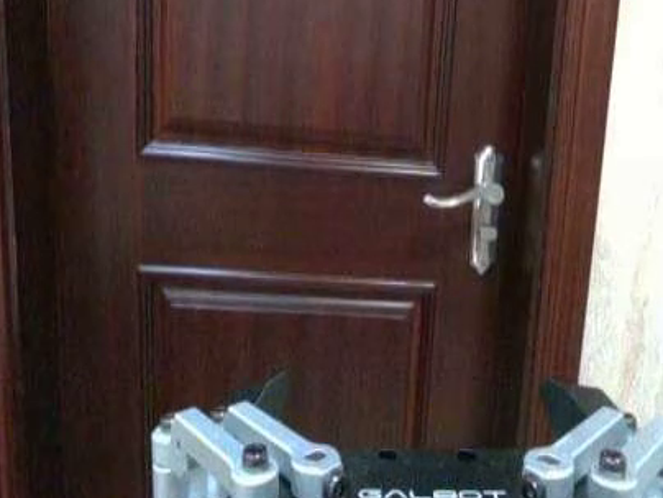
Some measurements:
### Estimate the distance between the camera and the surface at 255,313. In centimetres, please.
81cm

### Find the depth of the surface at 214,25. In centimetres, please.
74cm

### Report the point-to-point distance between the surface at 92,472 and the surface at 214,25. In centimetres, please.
54cm

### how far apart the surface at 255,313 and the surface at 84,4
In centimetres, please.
39cm

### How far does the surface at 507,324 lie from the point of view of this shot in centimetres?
77cm

